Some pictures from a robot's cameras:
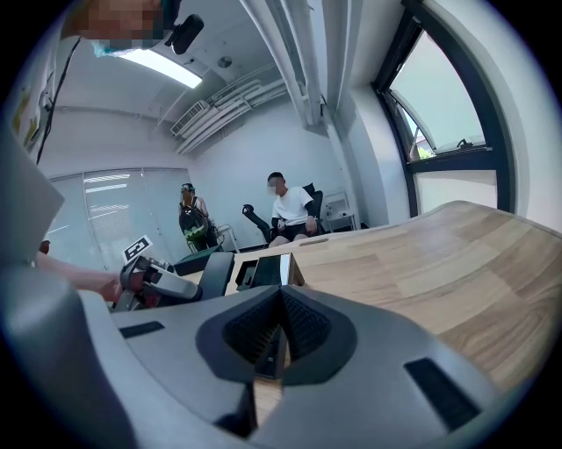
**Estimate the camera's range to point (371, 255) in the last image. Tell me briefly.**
It's 0.29 m away.

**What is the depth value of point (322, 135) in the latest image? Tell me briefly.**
The depth is 2.00 m.

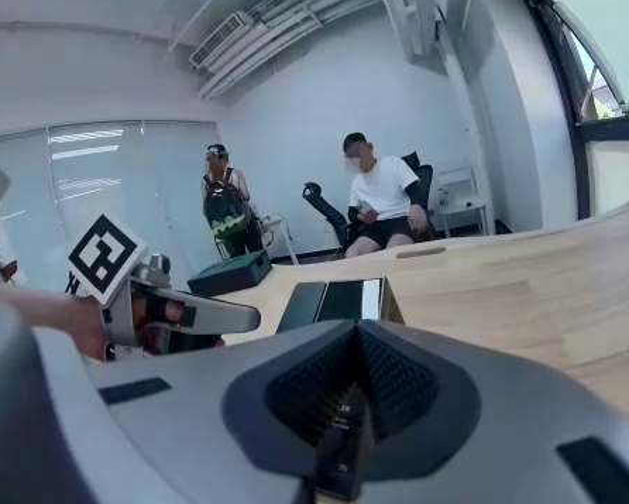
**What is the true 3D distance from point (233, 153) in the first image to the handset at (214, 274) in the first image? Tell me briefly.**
About 2.90 m apart.

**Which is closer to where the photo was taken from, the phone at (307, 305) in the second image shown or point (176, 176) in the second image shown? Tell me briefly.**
The phone at (307, 305) in the second image shown is the nearer one.

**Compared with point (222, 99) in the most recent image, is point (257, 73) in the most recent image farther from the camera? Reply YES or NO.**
NO.

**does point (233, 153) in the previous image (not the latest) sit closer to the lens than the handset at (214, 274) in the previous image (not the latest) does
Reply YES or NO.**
NO.

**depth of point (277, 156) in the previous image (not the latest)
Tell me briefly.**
Roughly 2.29 m.

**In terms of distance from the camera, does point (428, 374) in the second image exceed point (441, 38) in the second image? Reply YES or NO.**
NO.

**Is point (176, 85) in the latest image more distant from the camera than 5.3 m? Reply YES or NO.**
NO.

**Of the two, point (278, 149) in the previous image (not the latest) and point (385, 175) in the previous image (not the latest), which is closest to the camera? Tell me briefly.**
Point (385, 175) in the previous image (not the latest) is closer to the camera.

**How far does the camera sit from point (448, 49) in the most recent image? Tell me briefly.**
Somewhere near 1.00 m.

